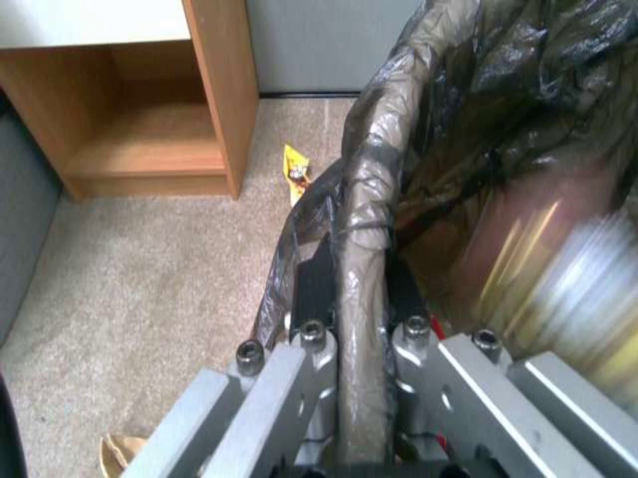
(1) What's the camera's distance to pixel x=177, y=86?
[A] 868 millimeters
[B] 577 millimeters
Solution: A
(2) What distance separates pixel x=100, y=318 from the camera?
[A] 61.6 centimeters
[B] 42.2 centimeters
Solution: A
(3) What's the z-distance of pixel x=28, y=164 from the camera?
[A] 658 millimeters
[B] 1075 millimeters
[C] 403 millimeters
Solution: A
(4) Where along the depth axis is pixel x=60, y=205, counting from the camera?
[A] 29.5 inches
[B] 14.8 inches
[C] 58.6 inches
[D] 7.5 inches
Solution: A
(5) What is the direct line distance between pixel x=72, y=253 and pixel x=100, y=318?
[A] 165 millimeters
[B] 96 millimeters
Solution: A
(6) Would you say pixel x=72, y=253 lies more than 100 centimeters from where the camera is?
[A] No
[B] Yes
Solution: A
